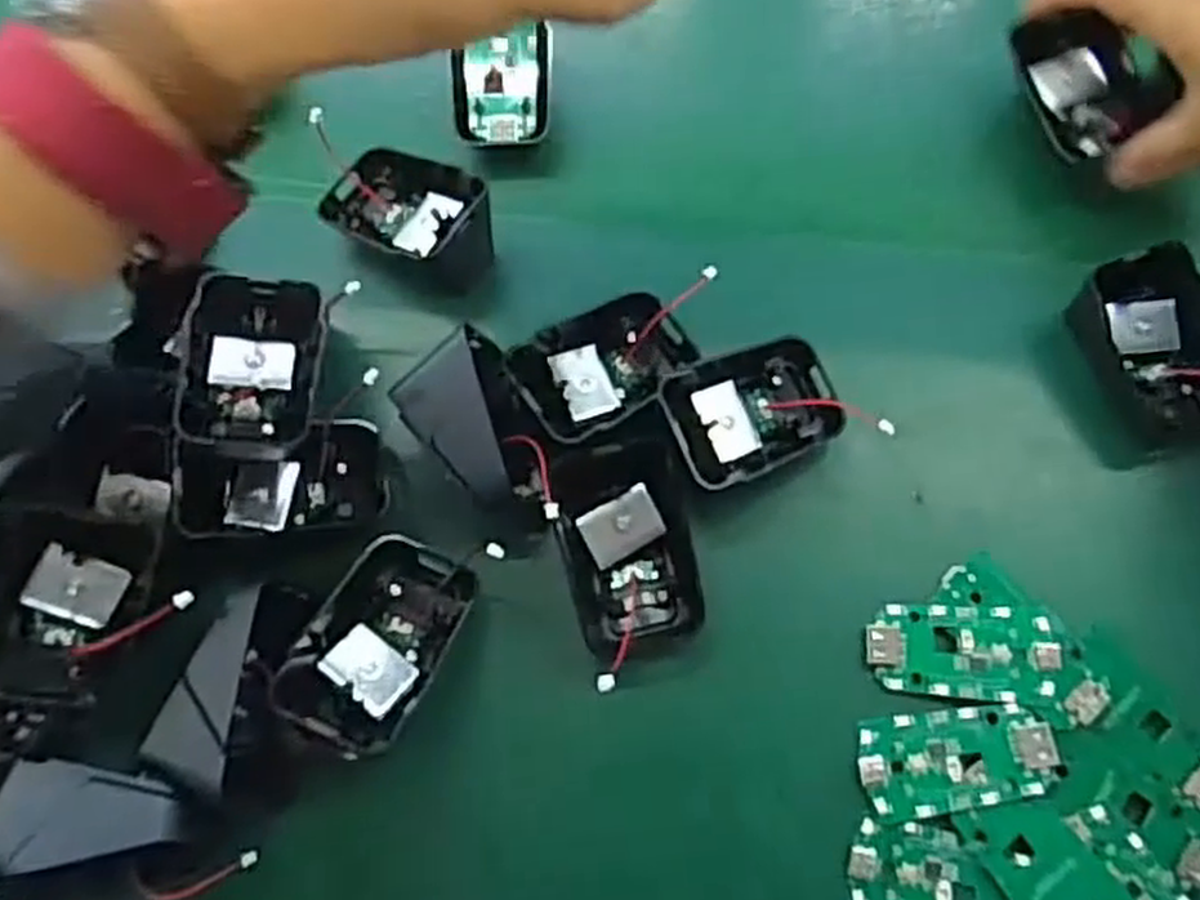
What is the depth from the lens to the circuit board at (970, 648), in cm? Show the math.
Opposite edges: (862, 650), (1079, 656)
Real size across the view: about 7.6 cm
Size in pixels = sqrt((1079 - 862)^2 + (656 - 650)^2) = 217 px
Focal length: about 980 px
Distance = focal length * real size / size in pixels = 980 * 7.6 / 217 = 34.3 cm
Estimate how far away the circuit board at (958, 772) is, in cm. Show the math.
Opposite edges: (857, 778), (1059, 749)
Real size across the view: about 6.9 cm
Size in pixels = sqrt((1059 - 857)^2 + (778 - 749)^2) = 204 px
Distance = focal length * real size / size in pixels = 980 * 6.9 / 204 = 33.1 cm
